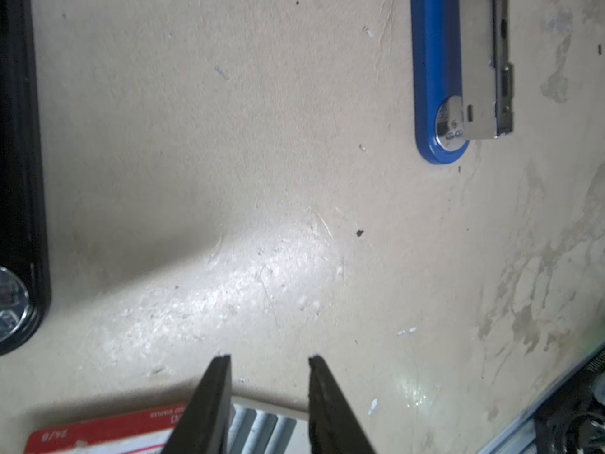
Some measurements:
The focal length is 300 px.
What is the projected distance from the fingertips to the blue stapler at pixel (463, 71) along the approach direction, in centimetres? Approximately 10.0 centimetres
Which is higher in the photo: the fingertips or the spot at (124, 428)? The fingertips
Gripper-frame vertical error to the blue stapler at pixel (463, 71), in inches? Up 2.9 inches
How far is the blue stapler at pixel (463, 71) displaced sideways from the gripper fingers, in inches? Right 4.0 inches
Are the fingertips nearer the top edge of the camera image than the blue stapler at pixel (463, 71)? No
